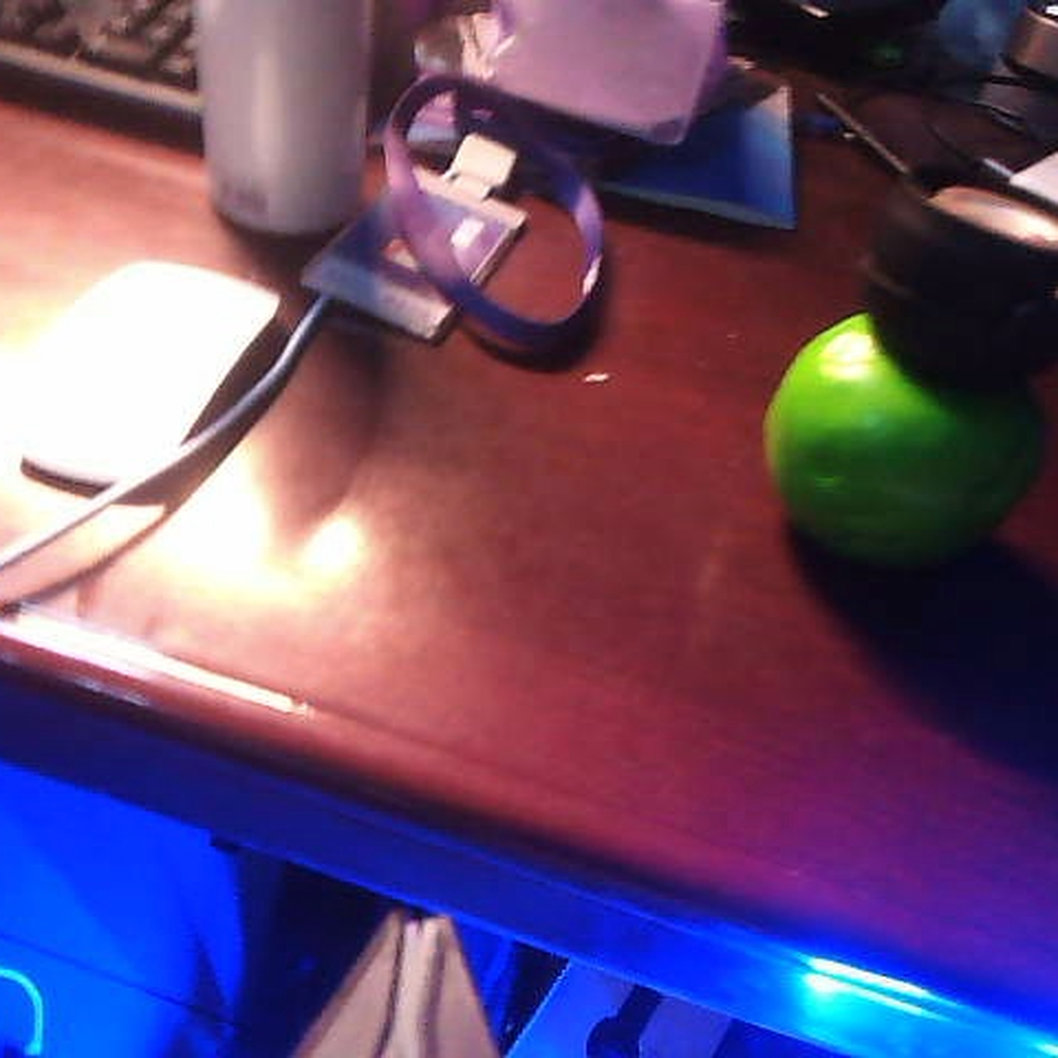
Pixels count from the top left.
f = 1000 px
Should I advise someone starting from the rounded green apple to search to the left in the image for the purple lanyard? yes
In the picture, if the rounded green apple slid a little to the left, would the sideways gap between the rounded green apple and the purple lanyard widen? no
